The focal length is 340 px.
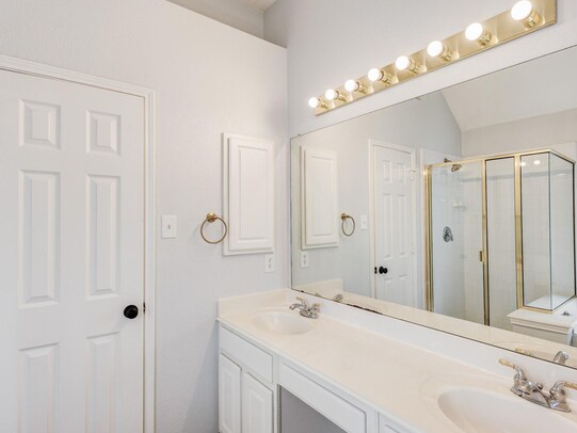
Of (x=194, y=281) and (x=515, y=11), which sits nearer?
(x=515, y=11)

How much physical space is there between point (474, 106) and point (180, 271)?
1598 millimetres

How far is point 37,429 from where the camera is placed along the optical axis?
1480mm

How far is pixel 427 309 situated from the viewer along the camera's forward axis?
149 centimetres

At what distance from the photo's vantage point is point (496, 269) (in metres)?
1.29

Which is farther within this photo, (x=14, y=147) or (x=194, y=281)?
(x=194, y=281)

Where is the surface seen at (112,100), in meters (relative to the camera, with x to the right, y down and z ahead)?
(-0.86, -0.56, 1.67)

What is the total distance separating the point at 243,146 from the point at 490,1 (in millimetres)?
1363

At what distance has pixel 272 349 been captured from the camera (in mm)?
1529

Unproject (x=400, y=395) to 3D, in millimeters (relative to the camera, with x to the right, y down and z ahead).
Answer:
(365, 582, 1110)

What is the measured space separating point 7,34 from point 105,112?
448 millimetres

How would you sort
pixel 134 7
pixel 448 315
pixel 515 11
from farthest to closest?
1. pixel 134 7
2. pixel 448 315
3. pixel 515 11

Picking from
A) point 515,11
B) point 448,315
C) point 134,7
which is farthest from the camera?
point 134,7

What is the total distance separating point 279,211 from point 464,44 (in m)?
1.35

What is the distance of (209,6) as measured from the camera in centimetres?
222

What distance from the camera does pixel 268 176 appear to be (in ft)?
7.18

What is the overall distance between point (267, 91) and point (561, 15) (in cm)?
152

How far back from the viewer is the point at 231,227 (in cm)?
204

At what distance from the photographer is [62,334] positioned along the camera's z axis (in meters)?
1.54

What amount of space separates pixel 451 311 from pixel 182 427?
5.02 feet

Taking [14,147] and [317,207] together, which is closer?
[14,147]

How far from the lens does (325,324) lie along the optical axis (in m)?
1.87

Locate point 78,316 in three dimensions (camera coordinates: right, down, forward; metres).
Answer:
(-0.96, 0.46, 1.57)
